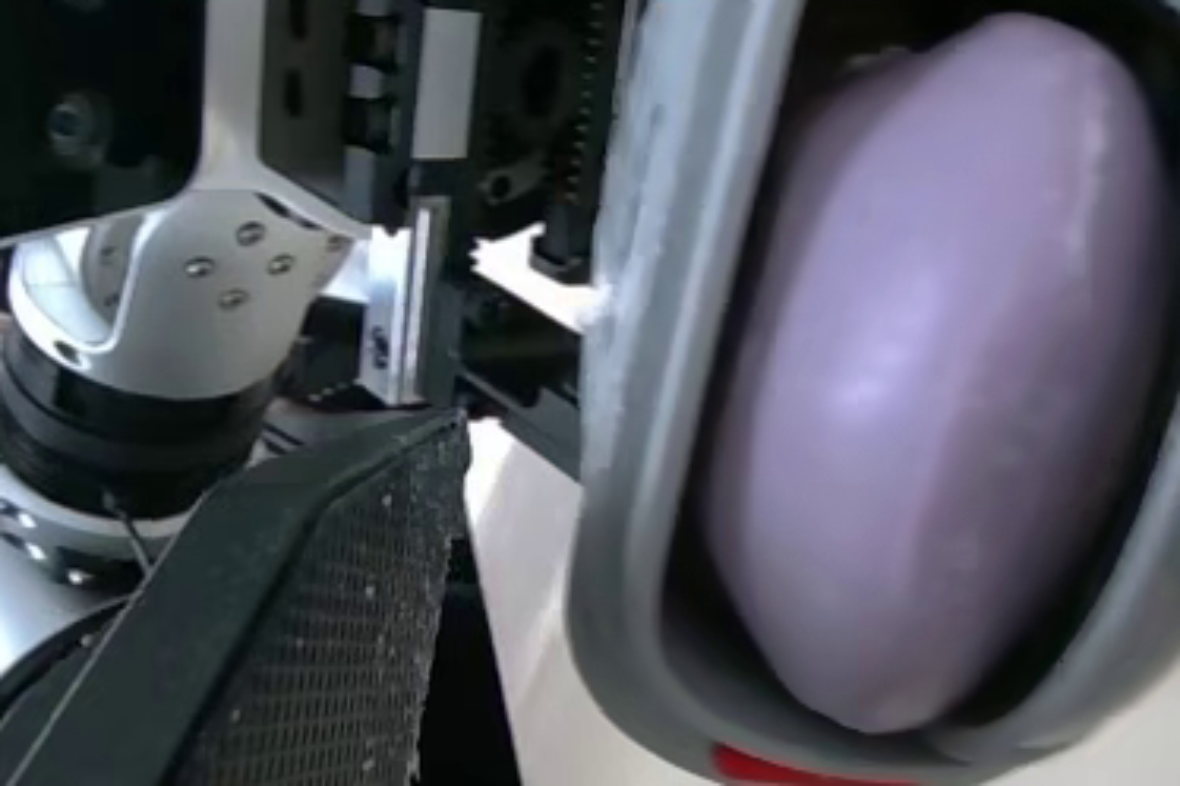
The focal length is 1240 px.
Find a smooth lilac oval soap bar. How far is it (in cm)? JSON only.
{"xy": [951, 339], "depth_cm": 6.6}
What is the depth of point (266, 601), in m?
0.064
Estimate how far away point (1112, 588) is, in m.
0.074
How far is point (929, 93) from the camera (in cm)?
7.2
